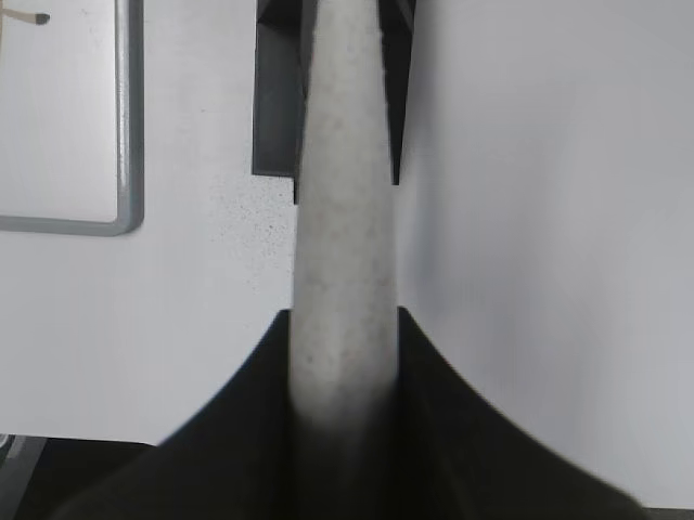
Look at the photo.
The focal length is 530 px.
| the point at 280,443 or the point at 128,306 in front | The point at 280,443. |
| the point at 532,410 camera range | 0.313m. |
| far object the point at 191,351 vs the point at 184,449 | The point at 191,351. |
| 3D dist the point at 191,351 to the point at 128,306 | 0.042m. |
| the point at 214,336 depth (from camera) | 0.297m. |
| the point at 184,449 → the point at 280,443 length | 0.014m. |
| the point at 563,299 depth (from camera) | 0.300m. |
